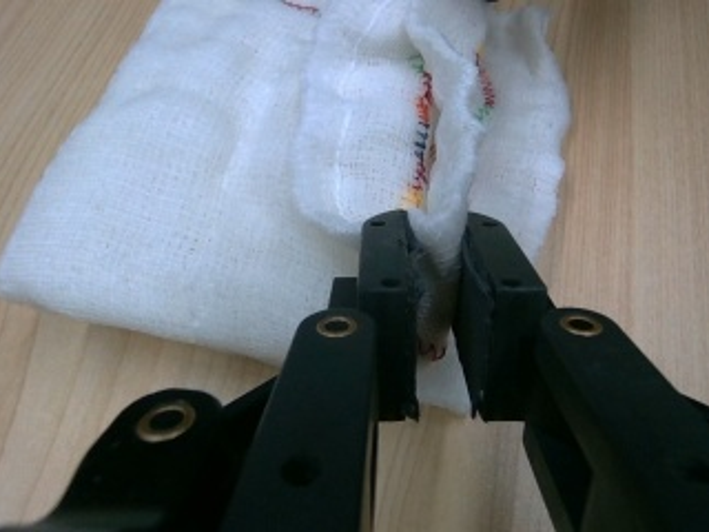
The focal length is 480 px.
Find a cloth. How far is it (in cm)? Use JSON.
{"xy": [284, 105], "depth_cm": 12.4}
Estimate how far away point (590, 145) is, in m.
0.158
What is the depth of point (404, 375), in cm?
8.0
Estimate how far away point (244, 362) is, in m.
0.133
